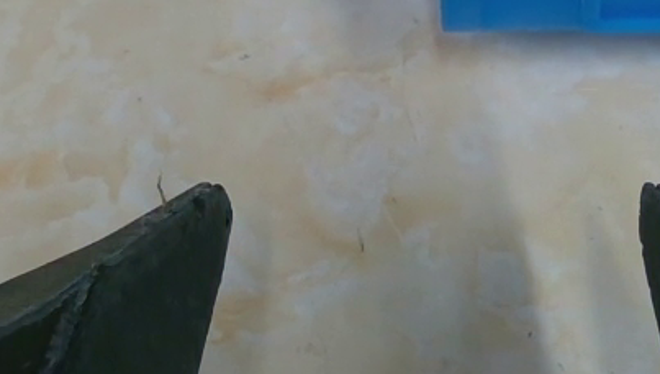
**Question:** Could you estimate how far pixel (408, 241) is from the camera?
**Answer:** 202 millimeters

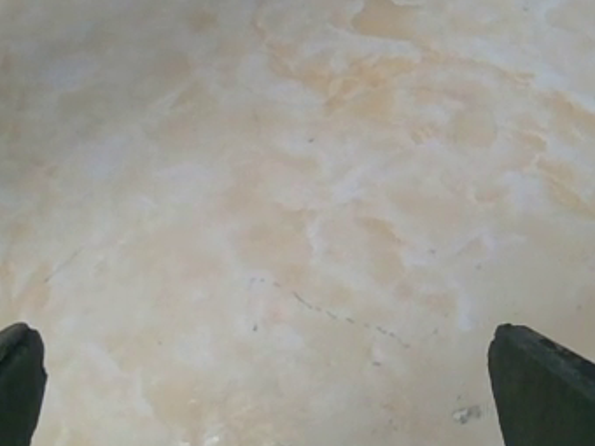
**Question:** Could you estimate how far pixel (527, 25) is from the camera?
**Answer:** 336 millimeters

